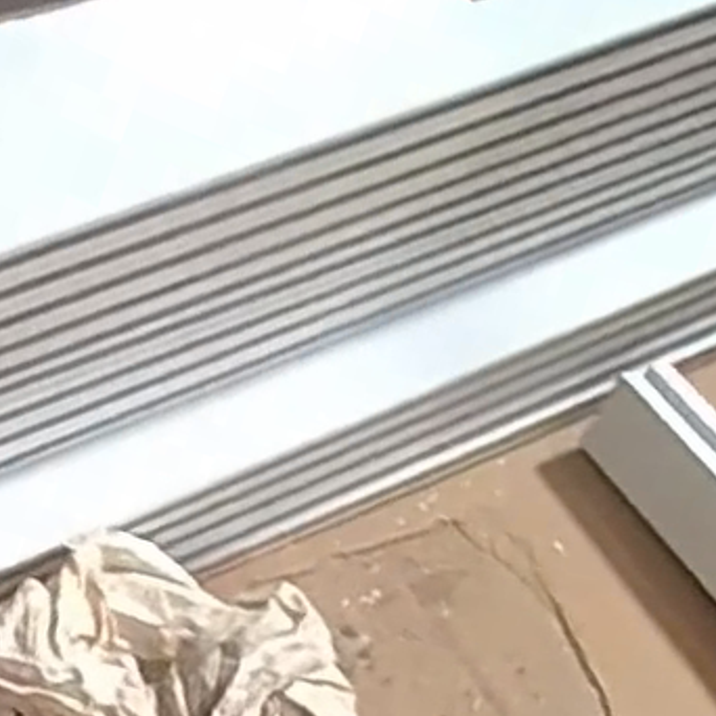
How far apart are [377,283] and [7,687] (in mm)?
266

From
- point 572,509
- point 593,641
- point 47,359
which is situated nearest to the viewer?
point 47,359

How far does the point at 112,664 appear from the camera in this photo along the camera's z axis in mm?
518

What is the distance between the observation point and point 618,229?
70.3 cm

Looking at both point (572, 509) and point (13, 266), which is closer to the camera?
point (13, 266)

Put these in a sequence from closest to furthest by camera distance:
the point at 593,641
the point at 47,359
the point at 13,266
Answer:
the point at 13,266 → the point at 47,359 → the point at 593,641

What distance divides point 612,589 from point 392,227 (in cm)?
22.5

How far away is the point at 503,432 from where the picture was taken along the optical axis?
67.2cm

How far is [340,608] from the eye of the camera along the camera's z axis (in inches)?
24.47

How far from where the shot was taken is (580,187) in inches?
25.58

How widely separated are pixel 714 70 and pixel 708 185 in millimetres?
102

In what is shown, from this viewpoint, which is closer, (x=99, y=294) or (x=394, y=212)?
(x=99, y=294)

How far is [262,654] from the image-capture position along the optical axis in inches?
21.34

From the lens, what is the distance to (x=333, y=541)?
64.4 centimetres

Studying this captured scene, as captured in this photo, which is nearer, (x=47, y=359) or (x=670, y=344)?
(x=47, y=359)

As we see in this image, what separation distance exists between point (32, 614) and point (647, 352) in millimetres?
374

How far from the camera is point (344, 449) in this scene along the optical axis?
2.050 feet

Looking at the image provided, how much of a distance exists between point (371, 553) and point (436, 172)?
207 mm

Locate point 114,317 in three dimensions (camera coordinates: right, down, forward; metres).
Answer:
(-0.107, -0.017, 0.544)

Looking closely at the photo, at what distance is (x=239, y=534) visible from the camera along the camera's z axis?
620mm

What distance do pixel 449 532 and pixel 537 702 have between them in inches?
4.41

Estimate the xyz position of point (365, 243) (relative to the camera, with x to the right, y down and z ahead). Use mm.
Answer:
(4, -54, 595)

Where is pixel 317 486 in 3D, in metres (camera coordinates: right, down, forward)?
(-0.021, 0.068, 0.627)
